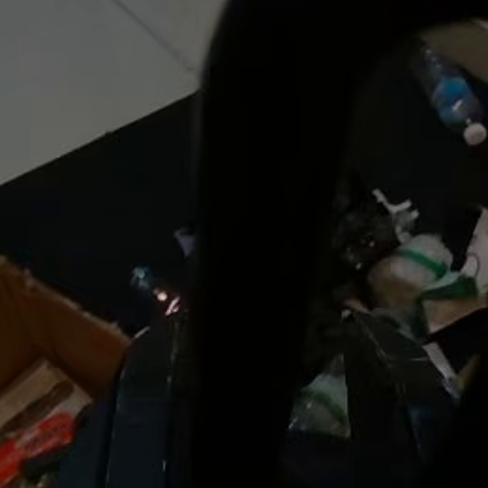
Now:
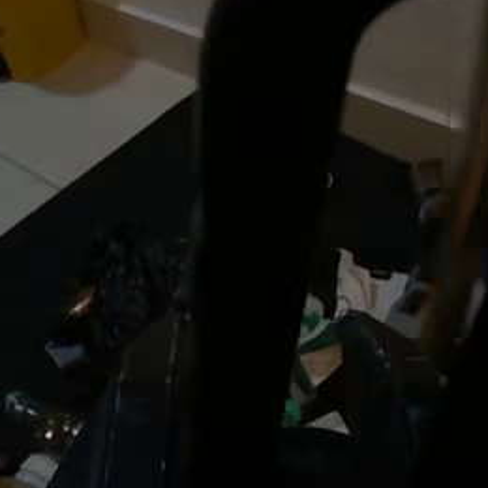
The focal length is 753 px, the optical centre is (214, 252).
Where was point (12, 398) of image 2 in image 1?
[138, 274]
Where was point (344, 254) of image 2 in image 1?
[485, 213]
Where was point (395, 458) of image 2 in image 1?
on the gripper
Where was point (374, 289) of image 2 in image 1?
out of view
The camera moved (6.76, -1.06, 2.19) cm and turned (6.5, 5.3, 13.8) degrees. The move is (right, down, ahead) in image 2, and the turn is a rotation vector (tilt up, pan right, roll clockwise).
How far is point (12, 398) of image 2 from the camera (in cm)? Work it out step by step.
In image 1: (138, 274)
Lens distortion: small
Corrected for the turn = (138, 274) rotated by (-6.5, -5.3, -13.8) degrees = (84, 387)
Shift in x = 84 − 12 = 72 px
Pixels from centre = 84 − 214 = -130 px
Depth = (focal length × move right − pixels from centre × move ahead) ÷ shift = (753 × 6.76 − (-130) × 2.19) ÷ 72 = (5090.28 − (-284.7)) ÷ 72 = 5374.98 ÷ 72 = 74.7 cm
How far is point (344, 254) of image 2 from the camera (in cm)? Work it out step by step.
In image 1: (485, 213)
Lens distortion: small
Corrected for the turn = (485, 213) rotated by (-6.5, -5.3, -13.8) degrees = (402, 244)
Shift in x = 402 − 344 = 58 px
Pixels from centre = 402 − 214 = 188 px
Depth = (focal length × move right − pixels from centre × move ahead) ÷ shift = (753 × 6.76 − 188 × 2.19) ÷ 58 = (5090.28 − 411.72) ÷ 58 = 4678.56 ÷ 58 = 80.7 cm
